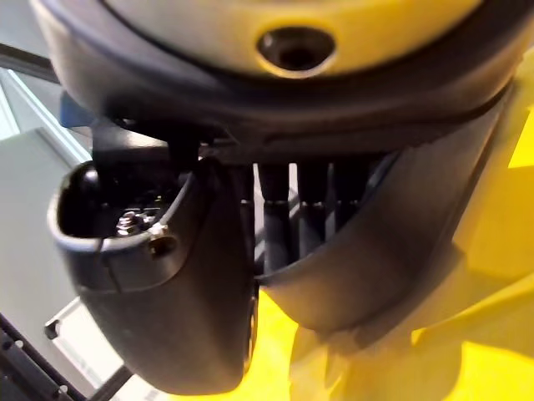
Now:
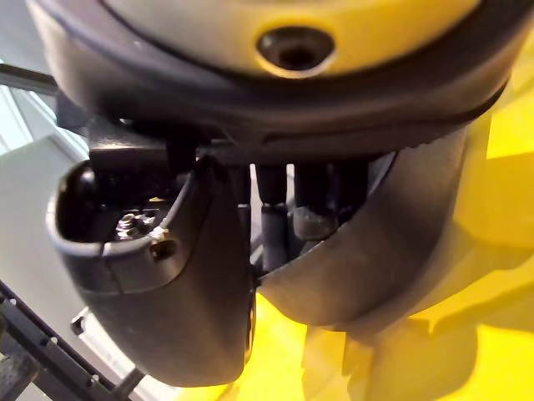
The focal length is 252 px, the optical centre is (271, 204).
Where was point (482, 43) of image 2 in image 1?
on the gripper
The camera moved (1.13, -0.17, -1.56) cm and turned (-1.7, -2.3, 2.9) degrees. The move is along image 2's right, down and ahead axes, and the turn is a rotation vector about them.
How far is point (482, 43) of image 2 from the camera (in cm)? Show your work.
Same point in image 1: it moves with the camera, so can't triangulate
Depth by eye ≈ 4.7 cm
